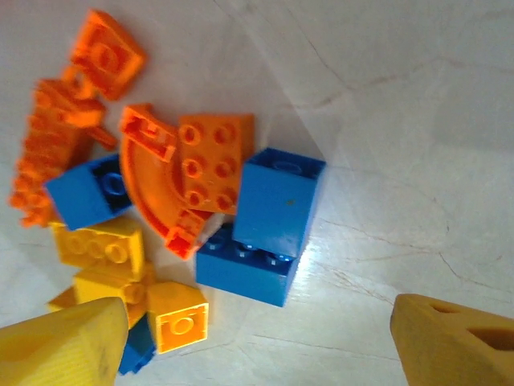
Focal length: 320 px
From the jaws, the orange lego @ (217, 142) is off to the left as seen in the photo.
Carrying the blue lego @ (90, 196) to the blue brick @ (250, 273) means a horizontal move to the right in the frame.
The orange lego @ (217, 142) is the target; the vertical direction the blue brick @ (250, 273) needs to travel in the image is up.
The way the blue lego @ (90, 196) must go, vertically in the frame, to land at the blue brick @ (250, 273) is down.
